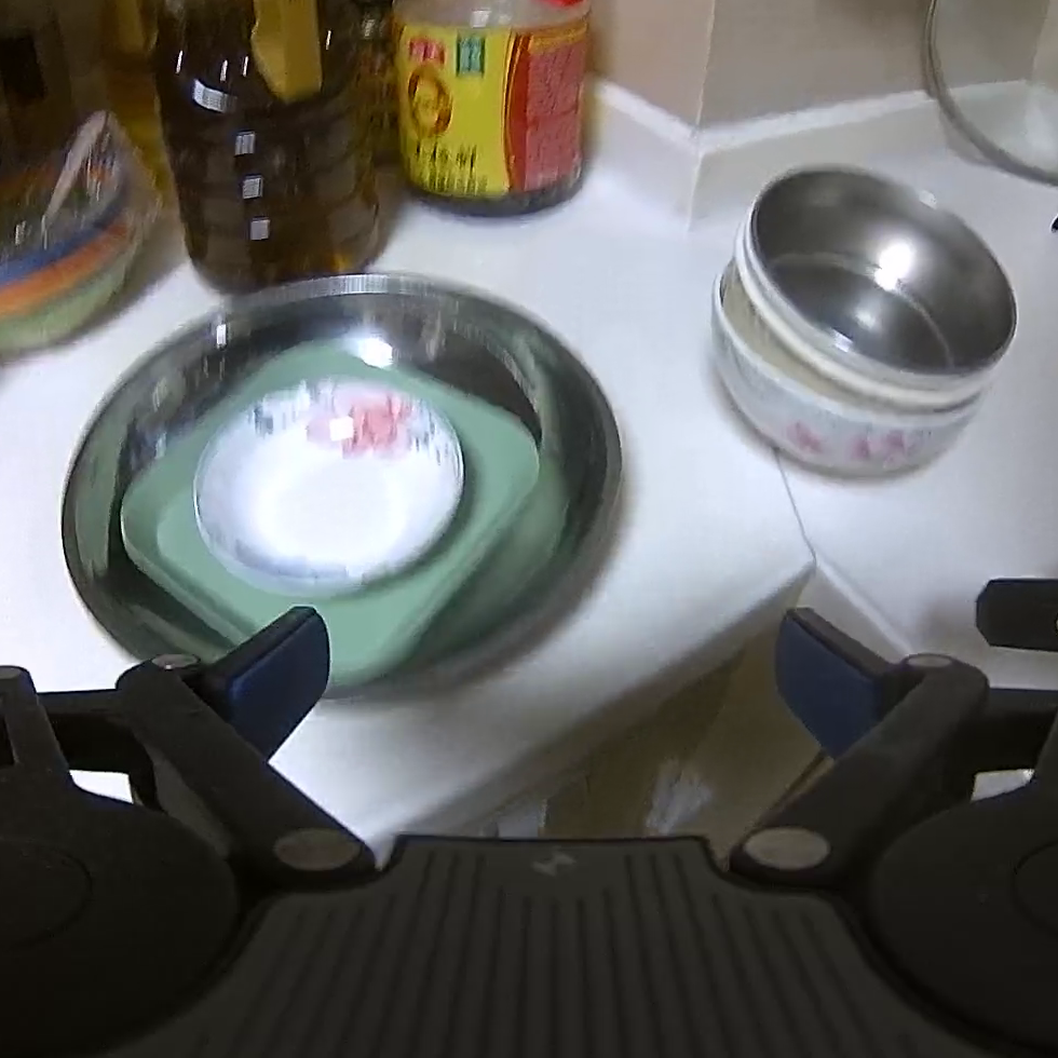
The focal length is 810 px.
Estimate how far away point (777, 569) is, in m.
0.305
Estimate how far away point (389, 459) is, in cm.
32.1
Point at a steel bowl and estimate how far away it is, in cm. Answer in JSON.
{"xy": [473, 344], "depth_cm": 34.7}
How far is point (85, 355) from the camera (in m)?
0.376
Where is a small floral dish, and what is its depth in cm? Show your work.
Pixel: (335, 482)
Opposite edges: (200, 532), (458, 440)
Apparent size = √((458 − 200)² + (532 − 440)²) = 274 px
Physical size ≈ 10.7 cm
Distance = focal length × physical size / apparent size = 810 × 10.7 / 274 = 31.6 cm
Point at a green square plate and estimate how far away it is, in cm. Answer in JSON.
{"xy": [377, 623], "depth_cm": 27.2}
